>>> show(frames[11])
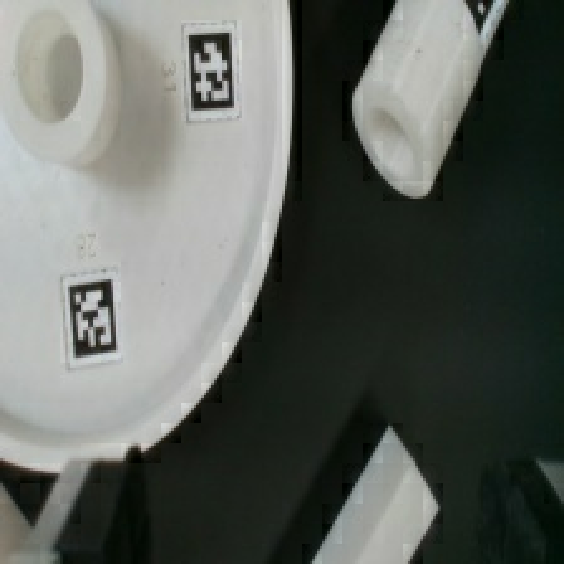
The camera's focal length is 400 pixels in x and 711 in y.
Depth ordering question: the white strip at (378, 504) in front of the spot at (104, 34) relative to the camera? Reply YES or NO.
NO

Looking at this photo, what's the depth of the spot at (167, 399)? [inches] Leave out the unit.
7.8

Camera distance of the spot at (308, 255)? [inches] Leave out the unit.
8.2

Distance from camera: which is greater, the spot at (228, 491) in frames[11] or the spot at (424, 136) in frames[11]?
spot at (228, 491) in frames[11]

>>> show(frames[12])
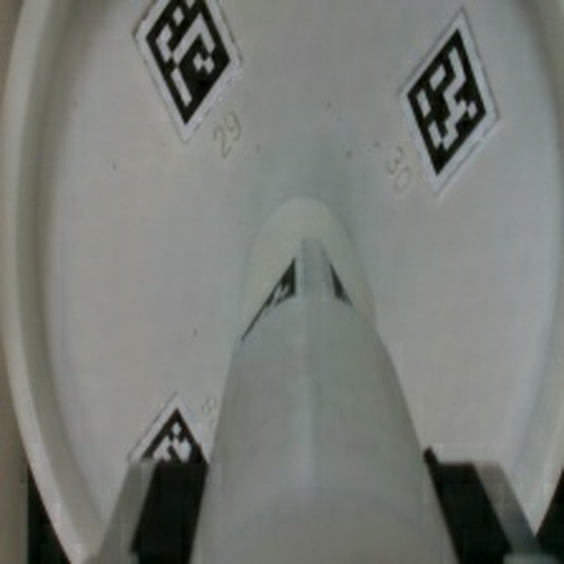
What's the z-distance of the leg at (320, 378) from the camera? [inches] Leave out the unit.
2.9

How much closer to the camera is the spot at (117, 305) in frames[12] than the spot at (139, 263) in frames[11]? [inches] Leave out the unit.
1.9

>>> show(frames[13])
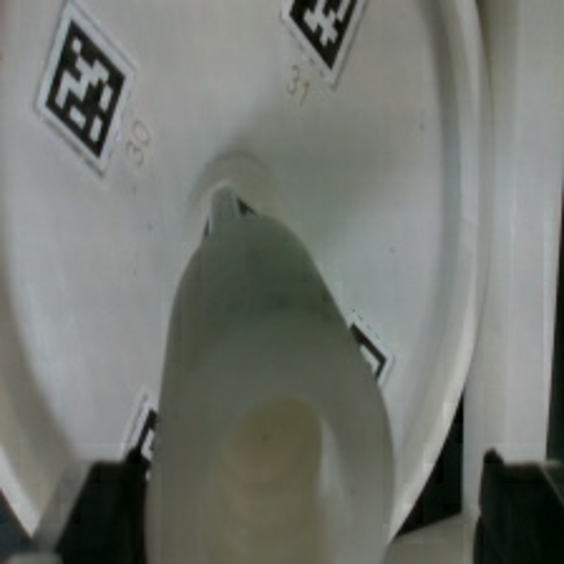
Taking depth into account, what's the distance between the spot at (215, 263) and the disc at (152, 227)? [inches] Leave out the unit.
3.2

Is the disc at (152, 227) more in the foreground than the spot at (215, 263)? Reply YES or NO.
NO

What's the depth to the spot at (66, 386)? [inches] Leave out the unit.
6.4

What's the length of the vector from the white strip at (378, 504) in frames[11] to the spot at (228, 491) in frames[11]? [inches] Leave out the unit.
3.1

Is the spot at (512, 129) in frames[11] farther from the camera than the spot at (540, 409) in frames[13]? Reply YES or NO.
YES

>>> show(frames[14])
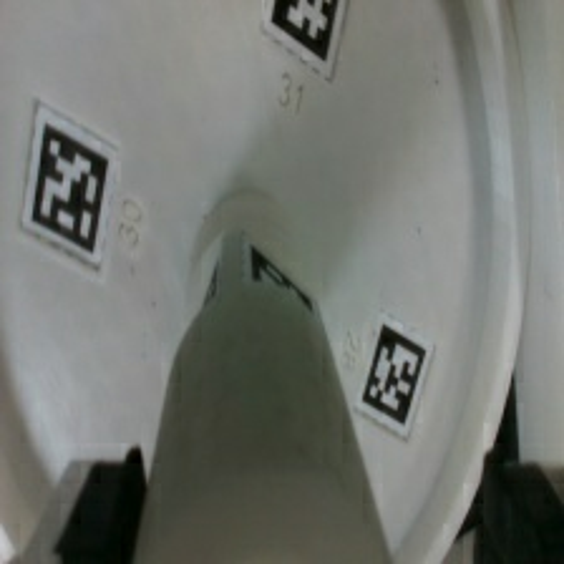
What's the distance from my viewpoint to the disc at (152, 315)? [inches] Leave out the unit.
5.8

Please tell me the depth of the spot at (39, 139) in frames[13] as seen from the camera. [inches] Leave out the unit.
5.7

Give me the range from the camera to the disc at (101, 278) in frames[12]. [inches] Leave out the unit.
5.8

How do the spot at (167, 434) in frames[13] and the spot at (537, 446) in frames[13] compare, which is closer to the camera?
spot at (167, 434) in frames[13]

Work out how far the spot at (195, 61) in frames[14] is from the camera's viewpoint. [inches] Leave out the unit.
5.2

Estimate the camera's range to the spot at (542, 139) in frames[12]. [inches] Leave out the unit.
5.6

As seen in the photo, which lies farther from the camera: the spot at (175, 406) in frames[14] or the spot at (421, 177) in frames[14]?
spot at (421, 177) in frames[14]

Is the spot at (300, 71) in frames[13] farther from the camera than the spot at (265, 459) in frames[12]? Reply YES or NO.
YES

